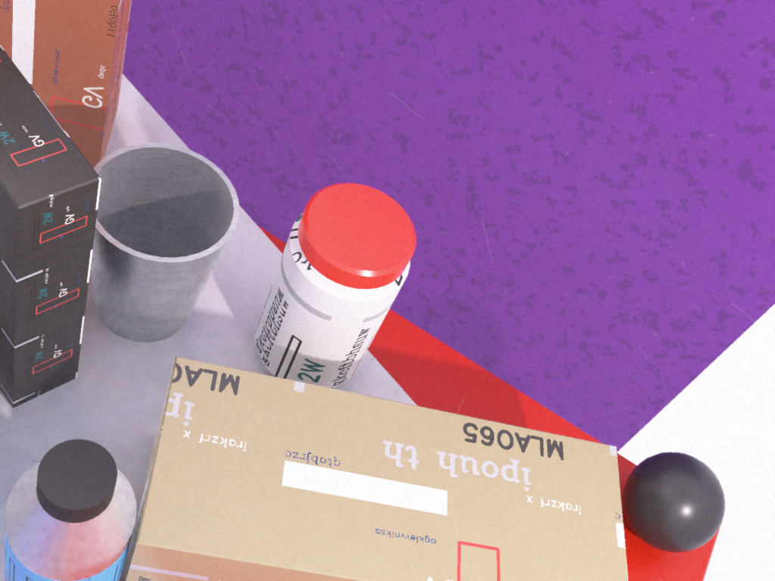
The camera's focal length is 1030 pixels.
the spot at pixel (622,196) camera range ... 84.0 cm.
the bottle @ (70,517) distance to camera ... 40.0 cm.
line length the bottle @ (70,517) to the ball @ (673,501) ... 32.6 cm.
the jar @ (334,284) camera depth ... 51.2 cm.
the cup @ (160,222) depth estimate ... 58.0 cm.
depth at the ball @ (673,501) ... 56.5 cm.
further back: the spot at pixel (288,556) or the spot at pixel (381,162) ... The spot at pixel (381,162).
